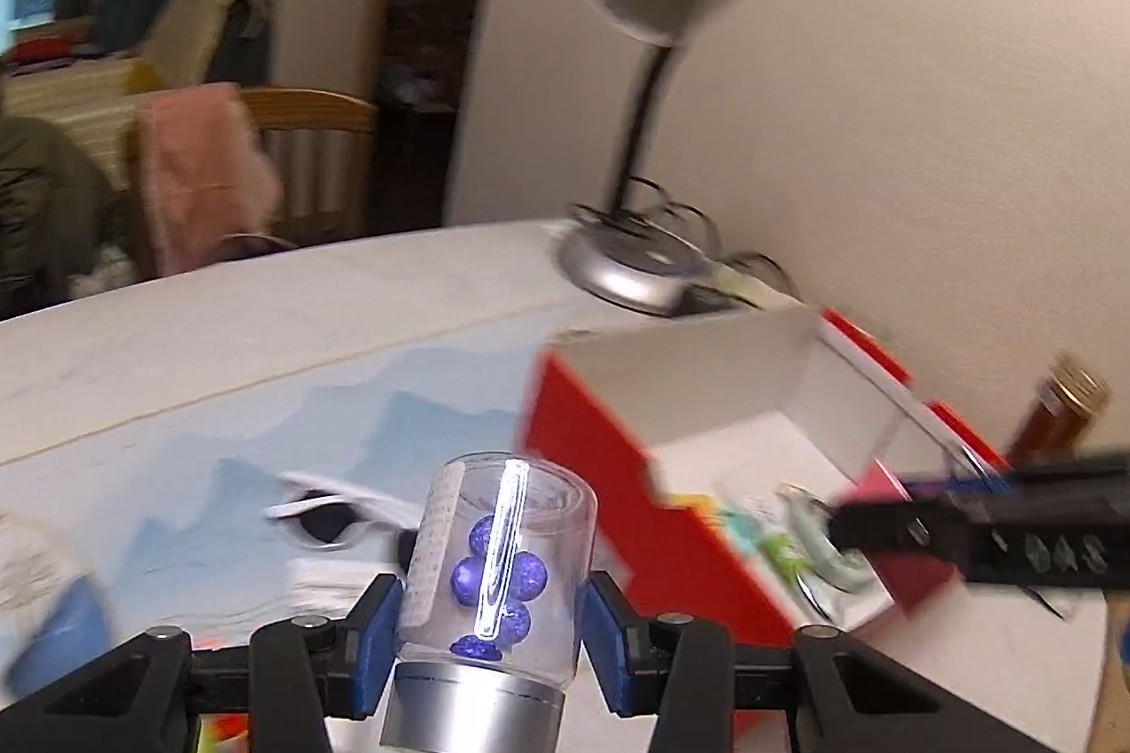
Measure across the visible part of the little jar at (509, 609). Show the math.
Actual span ≈ 3.6 cm
Edges: (406, 591), (578, 622)
Span in pixels = sqrt((578 - 406)^2 + (622 - 591)^2) = 175 px
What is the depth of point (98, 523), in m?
0.346
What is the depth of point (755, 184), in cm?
77.9
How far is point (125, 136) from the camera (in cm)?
87.6
